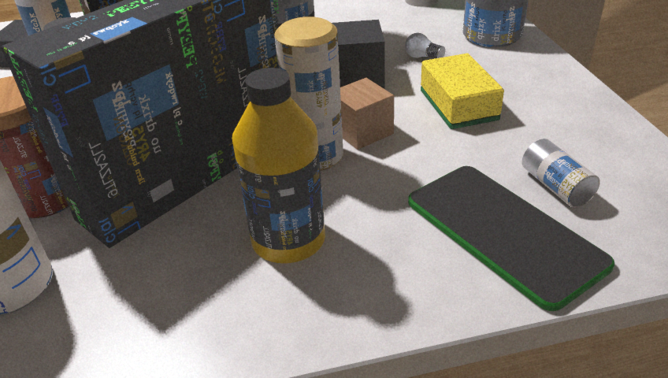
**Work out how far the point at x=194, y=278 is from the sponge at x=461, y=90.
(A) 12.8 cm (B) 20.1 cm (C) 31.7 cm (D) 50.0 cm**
(C)

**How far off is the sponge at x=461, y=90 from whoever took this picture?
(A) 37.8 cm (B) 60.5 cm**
(B)

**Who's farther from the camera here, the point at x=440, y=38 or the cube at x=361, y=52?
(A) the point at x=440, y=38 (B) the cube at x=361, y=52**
(A)

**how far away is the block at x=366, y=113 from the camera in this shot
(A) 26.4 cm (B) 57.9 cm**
(B)

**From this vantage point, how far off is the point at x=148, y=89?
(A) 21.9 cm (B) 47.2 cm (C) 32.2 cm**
(B)

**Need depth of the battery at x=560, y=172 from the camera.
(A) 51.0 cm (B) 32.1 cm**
(A)

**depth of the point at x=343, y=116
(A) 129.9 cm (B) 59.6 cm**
(B)

